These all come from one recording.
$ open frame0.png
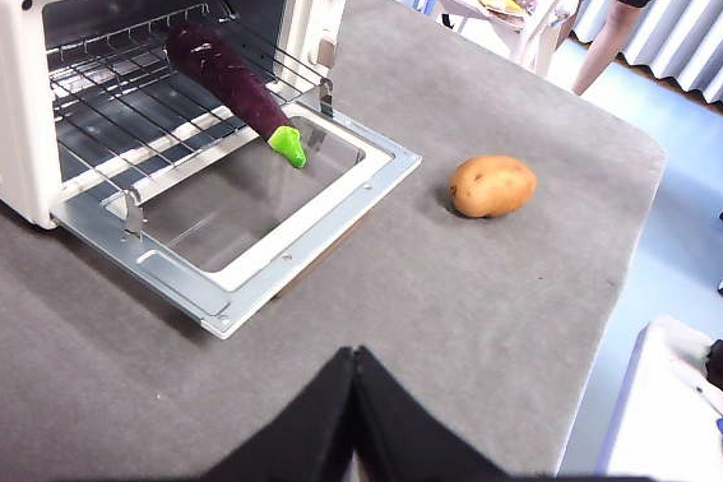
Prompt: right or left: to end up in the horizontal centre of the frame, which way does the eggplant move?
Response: right

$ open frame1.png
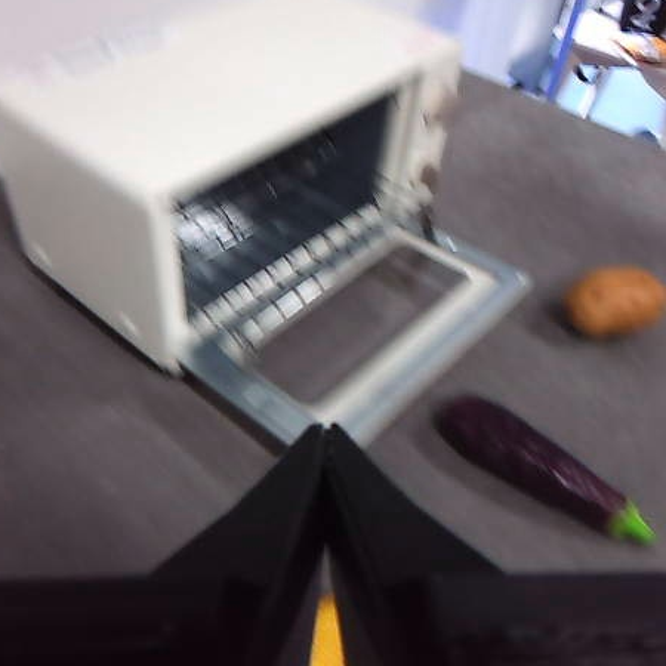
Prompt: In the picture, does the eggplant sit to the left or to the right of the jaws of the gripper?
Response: right

